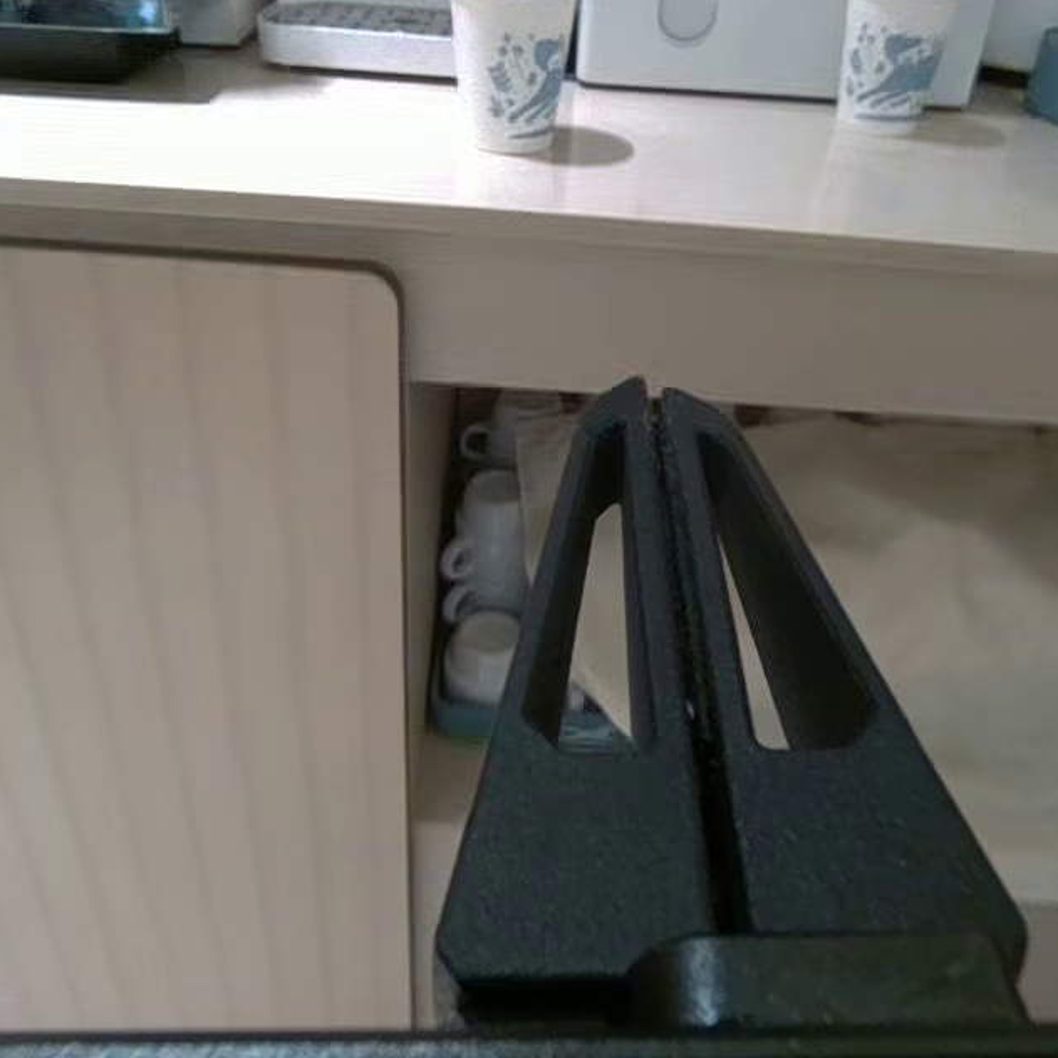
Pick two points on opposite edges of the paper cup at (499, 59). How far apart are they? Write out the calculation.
True size ≈ 6.0 cm
Edges: (455, 59), (565, 59)
Size in the image = 565 - 455 = 110 px
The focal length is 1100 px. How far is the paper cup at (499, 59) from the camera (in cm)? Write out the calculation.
Distance from the camera = focal length × true size / size in the image = 1100 × 6.0 / 110 = 60.0 cm
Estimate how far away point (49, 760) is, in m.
0.767
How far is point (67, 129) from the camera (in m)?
0.608
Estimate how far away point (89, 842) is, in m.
0.818
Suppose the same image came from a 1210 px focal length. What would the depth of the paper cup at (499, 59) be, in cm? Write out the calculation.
Distance from the camera = focal length × true size / size in the image = 1210 × 6.0 / 110 = 66.0 cm
